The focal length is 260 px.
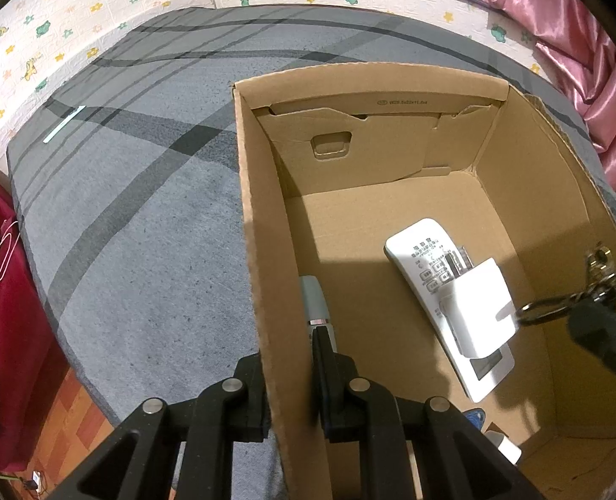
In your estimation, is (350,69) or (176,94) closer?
(350,69)

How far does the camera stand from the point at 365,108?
15.9 cm

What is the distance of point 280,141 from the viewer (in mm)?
173

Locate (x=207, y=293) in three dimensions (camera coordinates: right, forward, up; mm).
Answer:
(-77, 190, -33)

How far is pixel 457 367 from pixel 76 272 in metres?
0.364

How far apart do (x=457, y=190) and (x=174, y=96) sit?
18.40 inches

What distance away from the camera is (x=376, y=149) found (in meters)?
0.195

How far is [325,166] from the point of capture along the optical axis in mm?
203

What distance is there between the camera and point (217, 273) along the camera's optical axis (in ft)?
0.649

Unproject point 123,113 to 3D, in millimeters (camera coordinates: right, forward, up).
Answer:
(-357, 371, 280)

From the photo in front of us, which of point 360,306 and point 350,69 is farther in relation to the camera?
point 360,306

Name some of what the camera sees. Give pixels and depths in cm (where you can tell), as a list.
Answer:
- brass keychain charm [603, 272]
- white holder [482, 310]: 12.5 cm
- white remote control [421, 255]: 16.8 cm
- open cardboard box [255, 212]: 9.2 cm
- black ring [531, 312]
- red sofa [22, 314]

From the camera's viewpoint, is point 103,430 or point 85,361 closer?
point 103,430

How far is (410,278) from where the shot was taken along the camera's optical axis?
0.163 m

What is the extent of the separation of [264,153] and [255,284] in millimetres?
90

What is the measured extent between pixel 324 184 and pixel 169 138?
0.238 metres

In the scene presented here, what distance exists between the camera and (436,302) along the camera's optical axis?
157mm

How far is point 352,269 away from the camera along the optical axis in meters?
0.194
